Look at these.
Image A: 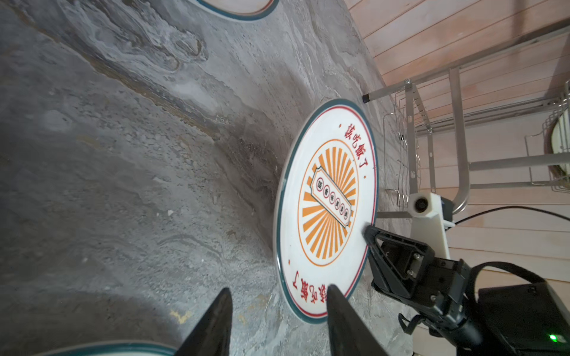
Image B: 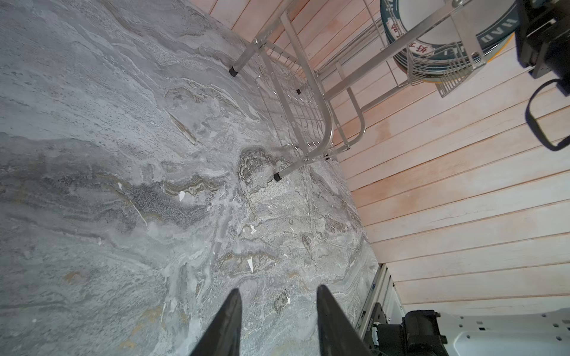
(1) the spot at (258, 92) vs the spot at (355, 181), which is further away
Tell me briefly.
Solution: Looks like the spot at (355, 181).
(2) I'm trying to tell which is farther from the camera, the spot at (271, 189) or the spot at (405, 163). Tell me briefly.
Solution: Probably the spot at (405, 163).
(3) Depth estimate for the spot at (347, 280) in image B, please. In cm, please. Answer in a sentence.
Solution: Its depth is about 48.9 cm.
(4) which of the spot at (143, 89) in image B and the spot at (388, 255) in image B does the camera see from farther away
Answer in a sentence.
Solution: The spot at (388, 255) in image B is further away.
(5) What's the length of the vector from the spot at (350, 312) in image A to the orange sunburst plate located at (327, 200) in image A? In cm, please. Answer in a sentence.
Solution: My estimate is 11.2 cm.
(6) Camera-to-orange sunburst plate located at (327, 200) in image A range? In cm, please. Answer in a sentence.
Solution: Its depth is about 18.0 cm.
